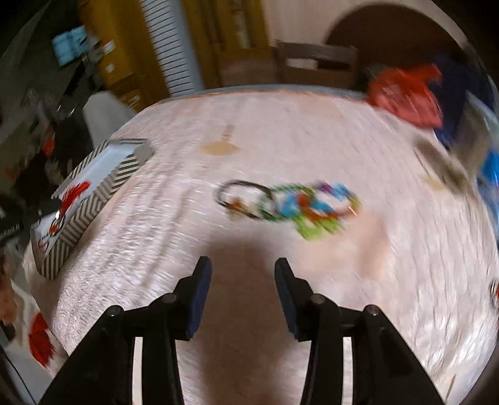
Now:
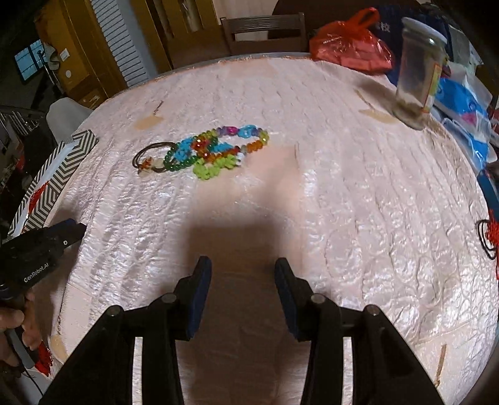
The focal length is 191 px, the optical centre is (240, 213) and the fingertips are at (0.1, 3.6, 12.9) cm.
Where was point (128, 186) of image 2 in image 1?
[212, 226]
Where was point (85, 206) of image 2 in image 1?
[150, 234]
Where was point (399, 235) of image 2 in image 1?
[441, 298]
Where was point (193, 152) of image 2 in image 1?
[297, 208]
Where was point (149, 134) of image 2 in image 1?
[225, 164]
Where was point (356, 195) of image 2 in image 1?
[419, 266]
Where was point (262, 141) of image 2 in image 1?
[357, 208]
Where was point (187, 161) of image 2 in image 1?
[291, 216]
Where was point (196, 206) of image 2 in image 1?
[304, 266]
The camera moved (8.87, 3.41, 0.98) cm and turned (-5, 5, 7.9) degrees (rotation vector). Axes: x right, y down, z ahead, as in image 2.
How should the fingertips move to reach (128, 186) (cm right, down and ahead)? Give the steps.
In image 1: (212, 226)
Lens distortion: too large to triangulate
Estimated depth ≈ 20.1 cm
Right of the camera ≈ -13.7 cm
Down from the camera ≈ -3.2 cm
Offset = (right, down, depth) − fingertips = (-13.7, -3.2, 20.1) − (0.1, 3.6, 12.9) = (-13.8, -6.8, 7.2) cm
Between the fingers? no
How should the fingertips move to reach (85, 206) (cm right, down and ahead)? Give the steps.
In image 1: (150, 234)
Lens distortion: too large to triangulate
Estimated depth ≈ 20.4 cm
Right of the camera ≈ -21.9 cm
Down from the camera ≈ -0.9 cm
Offset = (right, down, depth) − fingertips = (-21.9, -0.9, 20.4) − (0.1, 3.6, 12.9) = (-22.0, -4.5, 7.5) cm
Between the fingers? no
